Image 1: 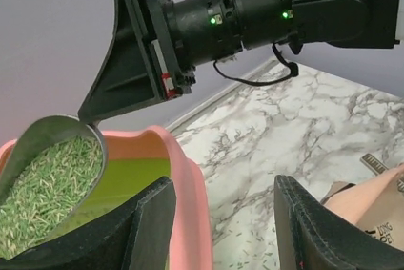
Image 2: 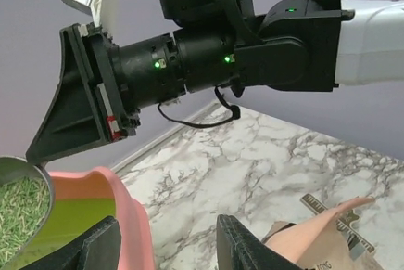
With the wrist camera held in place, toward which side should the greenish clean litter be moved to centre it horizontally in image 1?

Right.

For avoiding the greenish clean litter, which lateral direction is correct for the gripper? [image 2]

Right.

